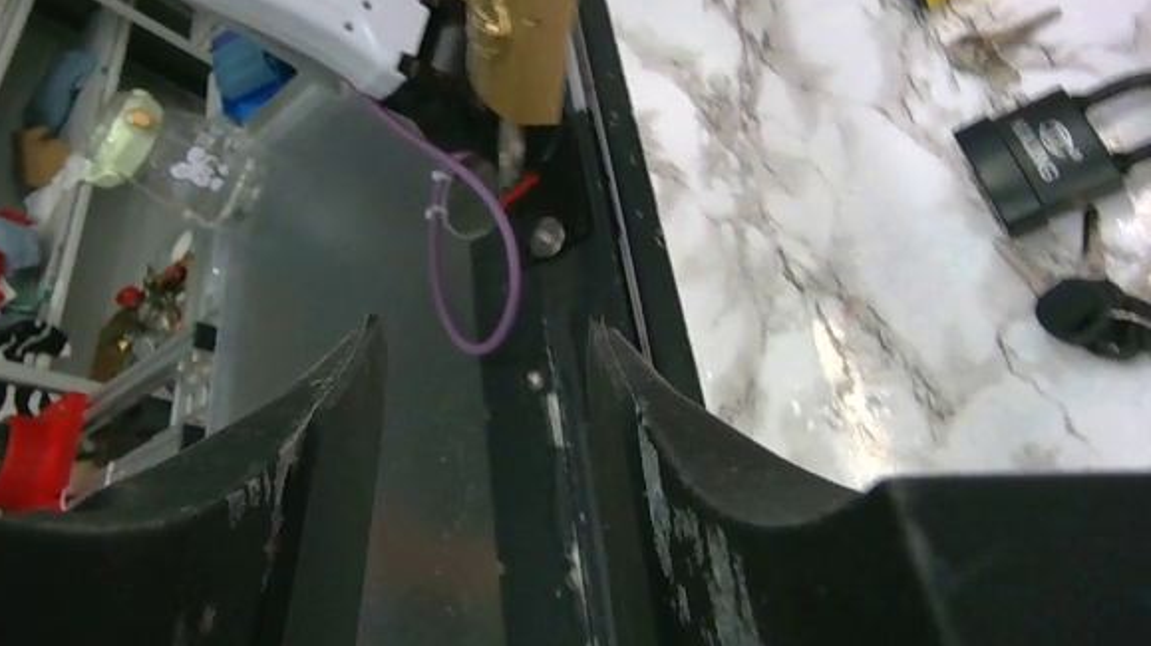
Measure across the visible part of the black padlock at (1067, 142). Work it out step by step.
Physical span ≈ 5.1 cm
Opposite edges: (1049, 97), (1091, 202)
Apparent span = √((1091 − 1049)² + (202 − 97)²) = 113 px
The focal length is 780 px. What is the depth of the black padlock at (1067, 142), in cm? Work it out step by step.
Depth = focal length × physical span / apparent span = 780 × 5.1 / 113 = 35.2 cm
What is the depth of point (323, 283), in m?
0.744
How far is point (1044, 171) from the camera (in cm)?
33.4
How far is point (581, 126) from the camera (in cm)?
58.8
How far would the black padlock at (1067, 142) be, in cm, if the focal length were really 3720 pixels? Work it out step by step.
Depth = focal length × physical span / apparent span = 3720 × 5.1 / 113 = 167.9 cm
